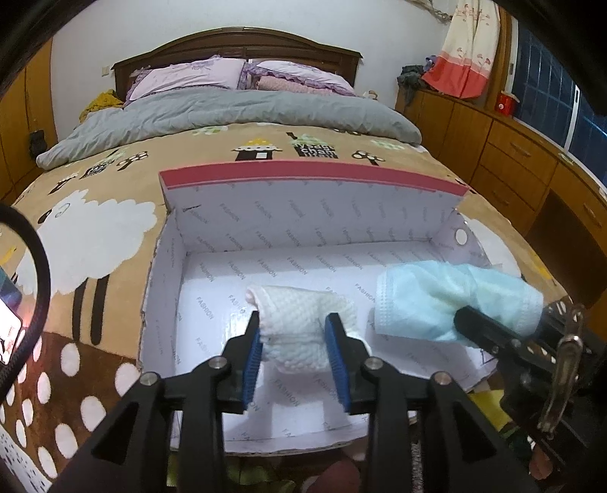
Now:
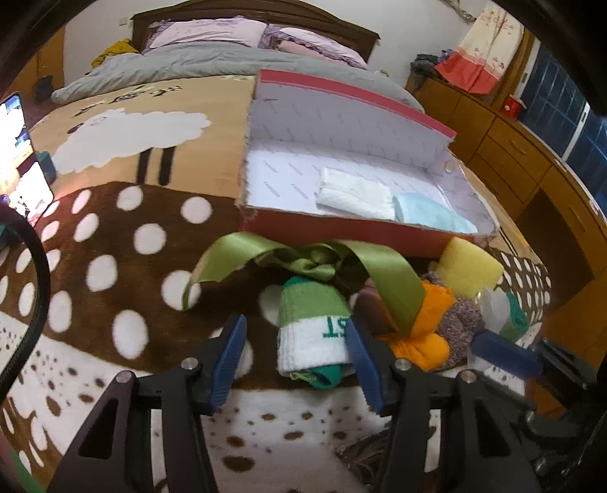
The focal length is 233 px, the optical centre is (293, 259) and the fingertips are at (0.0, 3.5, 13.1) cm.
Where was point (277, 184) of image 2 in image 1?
[211, 339]
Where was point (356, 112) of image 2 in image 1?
[316, 195]
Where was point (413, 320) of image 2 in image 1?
out of view
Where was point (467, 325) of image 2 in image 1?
out of view
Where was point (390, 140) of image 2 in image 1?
[376, 218]
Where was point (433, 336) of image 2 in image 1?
out of view
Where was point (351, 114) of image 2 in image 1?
[309, 200]
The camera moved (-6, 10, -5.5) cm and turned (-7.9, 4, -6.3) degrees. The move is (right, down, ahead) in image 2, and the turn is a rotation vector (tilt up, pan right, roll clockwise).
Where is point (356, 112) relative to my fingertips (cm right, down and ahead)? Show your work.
Match in image 1: (316, 195)
Lens distortion: too large to triangulate
Estimated depth: about 22.5 cm
Right of the camera: about 7.3 cm
Down from the camera: about -17.2 cm
Offset = (right, down, depth) - fingertips = (7.3, -17.2, 22.5) - (0.0, 3.5, 13.1) = (7.3, -20.7, 9.4) cm
Between the fingers? no
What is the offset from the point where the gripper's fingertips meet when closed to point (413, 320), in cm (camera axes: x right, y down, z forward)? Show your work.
Match in image 1: out of view, so can't triangulate
Estimated depth: about 11.2 cm
Right of the camera: about 6.6 cm
Down from the camera: about 3.3 cm
Offset = (right, down, depth) - fingertips = (6.6, 3.3, 11.2) - (0.0, 3.5, 13.1) = (6.6, -0.2, -1.9) cm
Between the fingers? no
